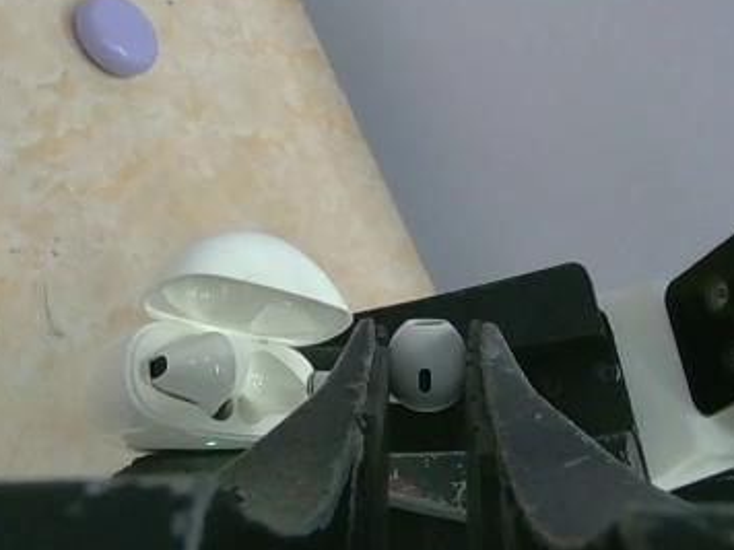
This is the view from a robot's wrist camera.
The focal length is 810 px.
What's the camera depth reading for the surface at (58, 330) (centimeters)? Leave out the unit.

38.4

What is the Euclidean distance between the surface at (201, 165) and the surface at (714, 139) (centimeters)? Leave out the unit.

38.5

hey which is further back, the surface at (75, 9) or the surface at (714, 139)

surface at (714, 139)

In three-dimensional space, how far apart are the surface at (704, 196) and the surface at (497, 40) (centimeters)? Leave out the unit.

21.2

